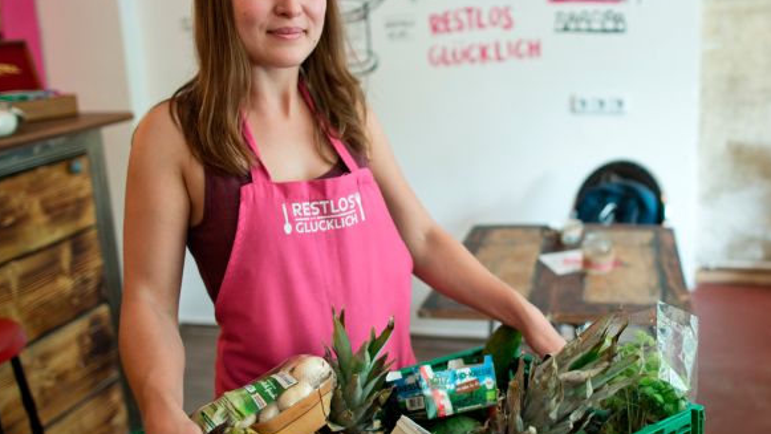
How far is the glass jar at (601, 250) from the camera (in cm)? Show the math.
Edge pixels: (598, 231), (598, 274)
Real span ≈ 14.6 cm
Apparent span = 274 − 231 = 43 px
Focal length ≈ 810 px
Depth = focal length × real span / apparent span = 810 × 14.6 / 43 = 275.0 cm
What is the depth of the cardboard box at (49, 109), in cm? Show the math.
Edge pixels: (18, 112), (78, 102)
Real span ≈ 22.4 cm
Apparent span = √((78 − 18)² + (112 − 102)²) = 61 px
Depth = focal length × real span / apparent span = 810 × 22.4 / 61 = 297.4 cm
